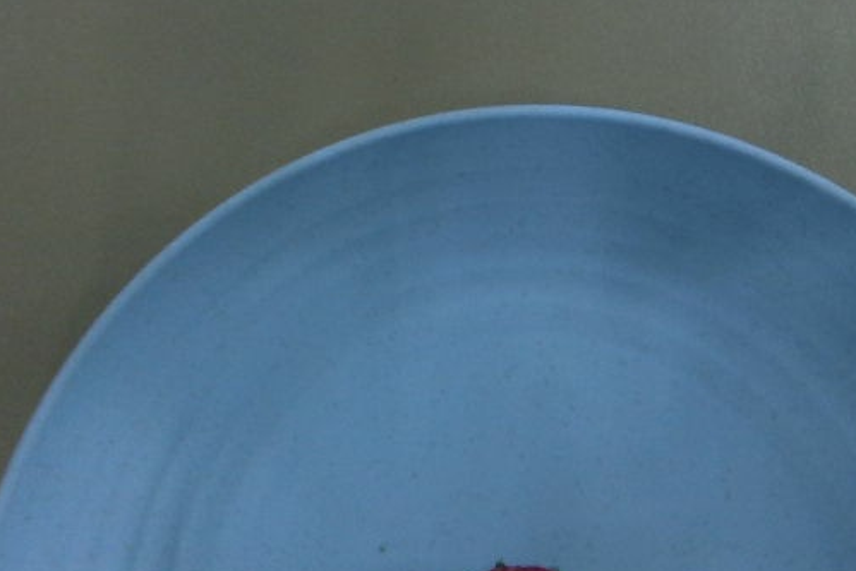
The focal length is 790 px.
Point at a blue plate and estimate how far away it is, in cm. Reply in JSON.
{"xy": [609, 347], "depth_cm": 17.7}
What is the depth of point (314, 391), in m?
0.176
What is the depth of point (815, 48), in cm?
19.6
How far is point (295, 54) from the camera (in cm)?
20.7
